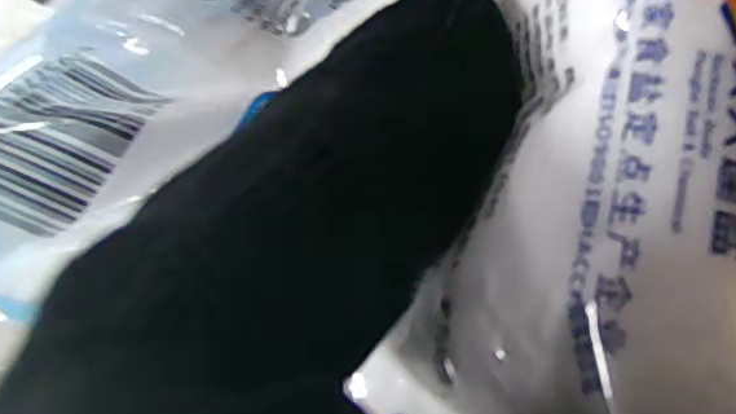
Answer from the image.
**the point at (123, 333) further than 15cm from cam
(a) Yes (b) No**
b

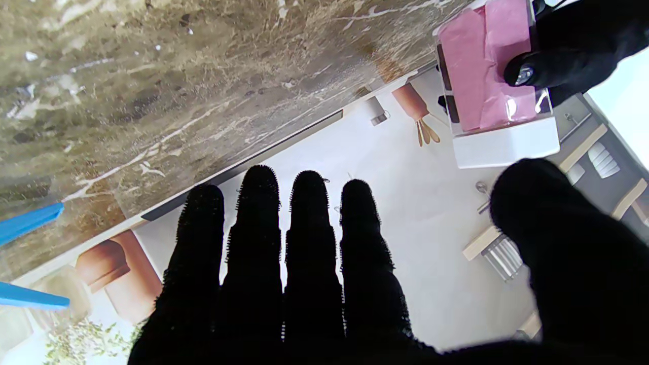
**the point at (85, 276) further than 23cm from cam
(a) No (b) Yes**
b

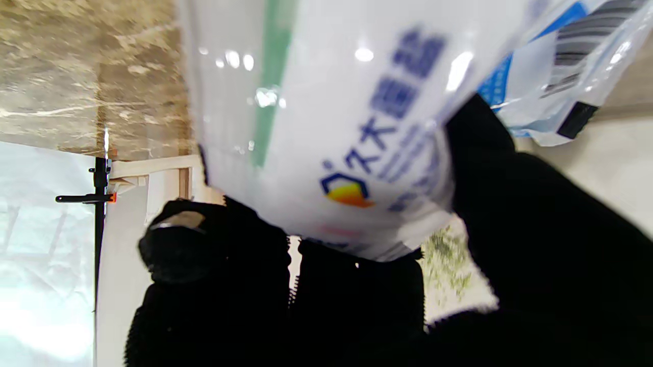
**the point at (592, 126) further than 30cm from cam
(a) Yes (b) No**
a

